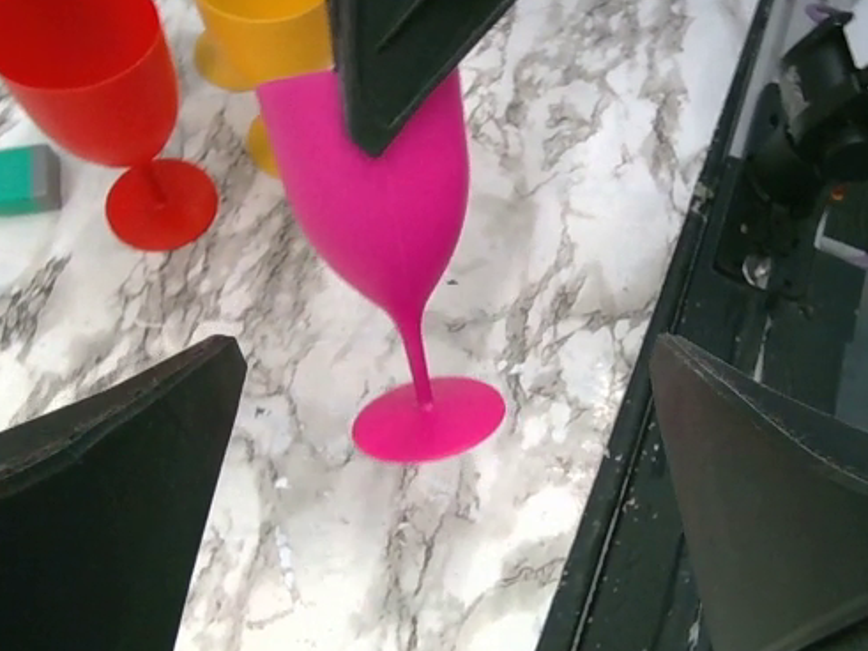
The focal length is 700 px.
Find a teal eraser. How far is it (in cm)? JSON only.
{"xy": [15, 181], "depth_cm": 45.6}
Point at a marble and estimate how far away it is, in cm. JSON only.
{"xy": [356, 566], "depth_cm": 40.4}
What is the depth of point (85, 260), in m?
0.461
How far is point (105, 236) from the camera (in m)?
0.470
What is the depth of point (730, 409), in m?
0.105
